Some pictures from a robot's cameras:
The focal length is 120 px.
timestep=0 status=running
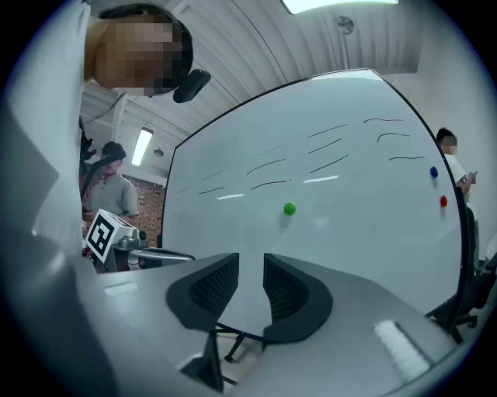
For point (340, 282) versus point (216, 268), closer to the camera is point (340, 282).
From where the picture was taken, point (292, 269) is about 7.1 cm away.
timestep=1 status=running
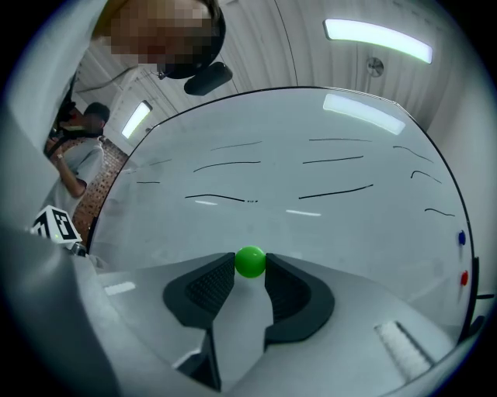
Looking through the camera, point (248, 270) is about 9.8 cm away.
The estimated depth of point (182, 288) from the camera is 4.8 cm.
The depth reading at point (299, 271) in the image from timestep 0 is 6.8 cm.
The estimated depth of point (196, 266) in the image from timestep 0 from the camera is 7.4 cm.
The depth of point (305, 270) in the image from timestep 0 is 6.8 cm.
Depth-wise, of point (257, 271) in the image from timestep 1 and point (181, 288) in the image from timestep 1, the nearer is point (181, 288) in the image from timestep 1.
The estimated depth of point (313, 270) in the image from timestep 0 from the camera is 6.7 cm.
